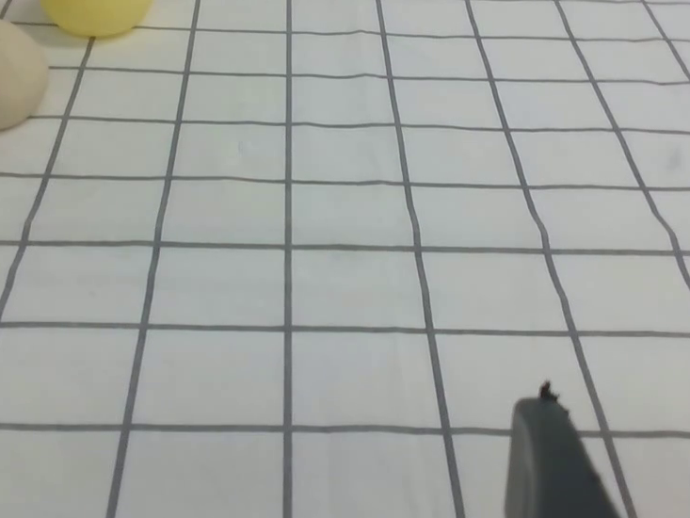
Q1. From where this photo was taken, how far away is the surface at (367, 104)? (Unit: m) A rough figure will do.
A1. 0.39 m, roughly.

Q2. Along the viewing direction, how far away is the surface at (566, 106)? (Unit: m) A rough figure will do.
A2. It's roughly 0.39 m from the lens.

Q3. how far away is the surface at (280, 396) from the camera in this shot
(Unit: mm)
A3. That's 265 mm.

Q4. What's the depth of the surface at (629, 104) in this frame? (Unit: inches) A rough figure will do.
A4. It's 16 in away.

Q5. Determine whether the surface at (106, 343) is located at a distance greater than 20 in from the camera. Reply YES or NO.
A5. NO

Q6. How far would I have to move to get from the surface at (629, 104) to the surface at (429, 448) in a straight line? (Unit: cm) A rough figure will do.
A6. Just about 22 cm.

